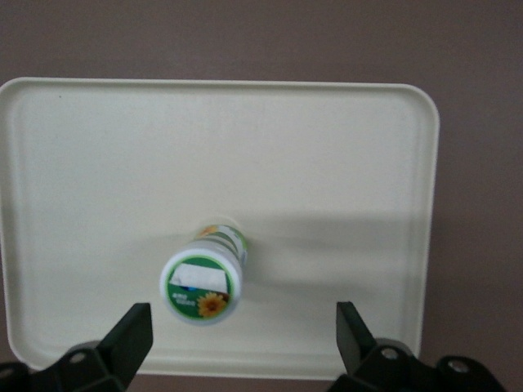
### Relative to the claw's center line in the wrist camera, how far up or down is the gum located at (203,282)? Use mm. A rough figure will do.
Go 4 millimetres up.

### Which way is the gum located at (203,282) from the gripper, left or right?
left

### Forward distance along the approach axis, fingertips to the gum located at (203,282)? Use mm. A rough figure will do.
Estimated 17 millimetres.

